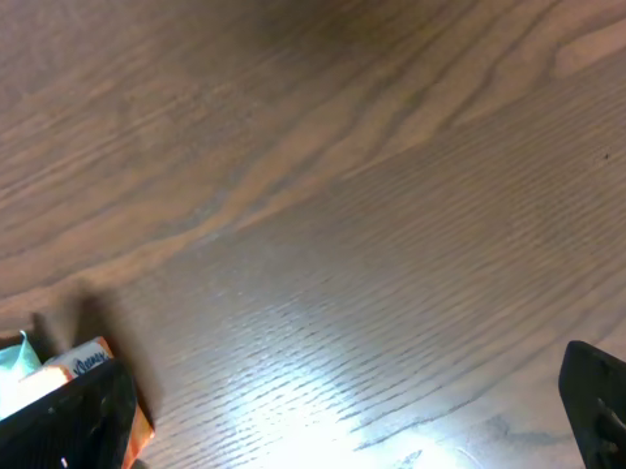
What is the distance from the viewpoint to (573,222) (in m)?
0.257

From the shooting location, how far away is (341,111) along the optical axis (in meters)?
0.261

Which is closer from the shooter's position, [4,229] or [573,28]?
[573,28]

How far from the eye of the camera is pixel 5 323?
28.3 centimetres

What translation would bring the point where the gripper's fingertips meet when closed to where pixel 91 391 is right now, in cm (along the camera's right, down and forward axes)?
(-4.8, -0.4, -1.2)

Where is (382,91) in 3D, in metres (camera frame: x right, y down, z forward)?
(0.043, -0.088, 0.259)

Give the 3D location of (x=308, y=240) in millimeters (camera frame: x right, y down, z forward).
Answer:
(-2, 4, 268)

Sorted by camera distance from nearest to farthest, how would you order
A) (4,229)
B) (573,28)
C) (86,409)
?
(86,409), (573,28), (4,229)

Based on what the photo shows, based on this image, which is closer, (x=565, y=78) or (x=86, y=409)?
(x=86, y=409)

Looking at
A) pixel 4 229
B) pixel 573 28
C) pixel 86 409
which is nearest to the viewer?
pixel 86 409

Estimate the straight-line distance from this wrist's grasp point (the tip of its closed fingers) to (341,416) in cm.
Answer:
19.8

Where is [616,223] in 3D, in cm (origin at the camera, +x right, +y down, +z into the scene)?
(19.2, -0.7, 25.5)

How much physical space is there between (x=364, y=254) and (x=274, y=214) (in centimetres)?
6.2

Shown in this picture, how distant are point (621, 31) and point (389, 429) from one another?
0.290m

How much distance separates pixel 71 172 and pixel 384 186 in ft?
0.647

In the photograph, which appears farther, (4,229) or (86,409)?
(4,229)

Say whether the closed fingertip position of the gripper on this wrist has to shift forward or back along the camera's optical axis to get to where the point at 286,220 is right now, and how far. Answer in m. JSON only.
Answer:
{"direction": "forward", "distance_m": 0.173}

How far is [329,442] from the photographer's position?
27.5 centimetres

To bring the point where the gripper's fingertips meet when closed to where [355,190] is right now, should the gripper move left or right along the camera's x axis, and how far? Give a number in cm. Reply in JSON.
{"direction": "right", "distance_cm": 2.2}

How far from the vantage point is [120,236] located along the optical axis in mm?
275

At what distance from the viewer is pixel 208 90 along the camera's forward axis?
265 mm

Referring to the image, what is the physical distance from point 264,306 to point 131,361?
0.309 ft

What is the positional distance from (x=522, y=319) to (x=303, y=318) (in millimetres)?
140

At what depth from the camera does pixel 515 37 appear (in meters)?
0.252

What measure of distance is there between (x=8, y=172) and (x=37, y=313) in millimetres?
91

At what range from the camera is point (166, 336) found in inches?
10.92

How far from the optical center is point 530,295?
0.858 ft
